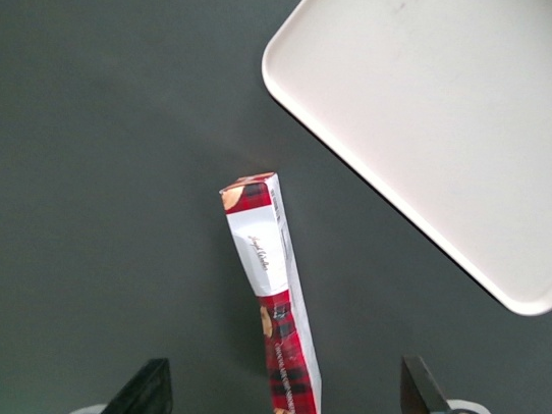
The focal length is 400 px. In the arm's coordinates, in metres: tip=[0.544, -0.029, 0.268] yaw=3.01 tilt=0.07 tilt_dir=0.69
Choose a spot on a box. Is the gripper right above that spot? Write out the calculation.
Box: at (253, 203)
Where the gripper would land: (310, 227)
Offset right in the image: about -0.045 m
Offset up in the image: about 0.037 m
Image right, in the arm's axes = (cos(yaw), sin(yaw)) = (cos(3.01), sin(3.01)) = (-0.991, 0.131)
Image up, in the arm's axes = (-sin(yaw), cos(yaw)) = (-0.131, -0.991)
Move = offset right * image right + offset up * image up = -0.045 * (-0.991, 0.131) + 0.037 * (-0.131, -0.991) = (0.040, -0.043) m
New position = tip + move = (0.544, -0.029) + (0.040, -0.043) = (0.584, -0.072) m
Distance to move = sqrt(0.040^2 + (-0.043)^2) = 0.059 m
Lined up (within 0.02 m)? 0.059 >= 0.02, so no
